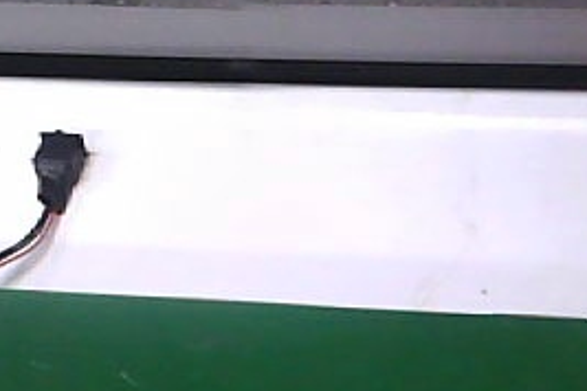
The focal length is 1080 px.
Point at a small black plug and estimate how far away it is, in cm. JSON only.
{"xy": [60, 157], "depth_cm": 50.5}
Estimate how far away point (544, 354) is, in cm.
35.0
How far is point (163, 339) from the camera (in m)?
0.369
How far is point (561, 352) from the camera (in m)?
0.350
